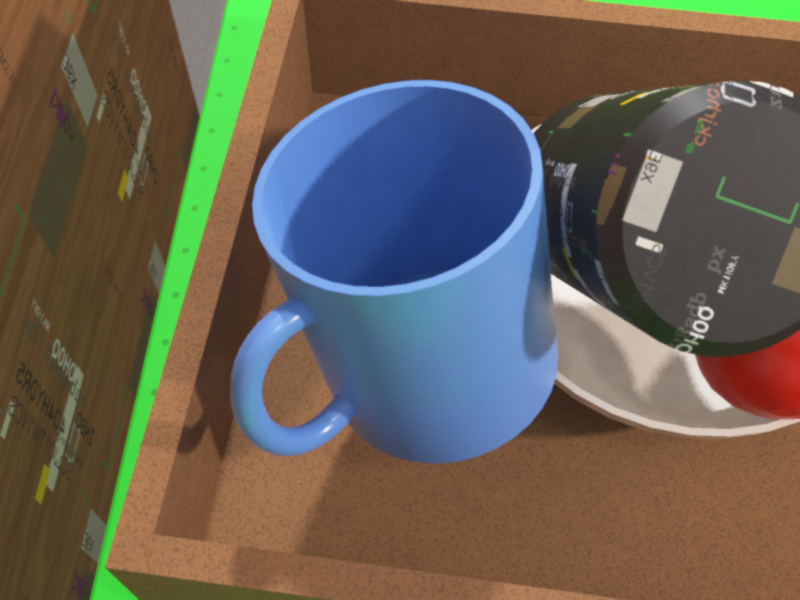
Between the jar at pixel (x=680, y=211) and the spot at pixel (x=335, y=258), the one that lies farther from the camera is the spot at pixel (x=335, y=258).
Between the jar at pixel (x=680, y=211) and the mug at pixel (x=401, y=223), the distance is 5 inches.
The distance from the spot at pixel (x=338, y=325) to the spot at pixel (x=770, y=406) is 7 inches.
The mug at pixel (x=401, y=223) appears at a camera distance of 14 inches.
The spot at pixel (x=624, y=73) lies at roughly 19 inches from the camera.
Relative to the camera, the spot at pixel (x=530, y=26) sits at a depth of 18 inches.
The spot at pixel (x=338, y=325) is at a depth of 11 inches.
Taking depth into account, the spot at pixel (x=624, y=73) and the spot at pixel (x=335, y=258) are 8 inches apart.
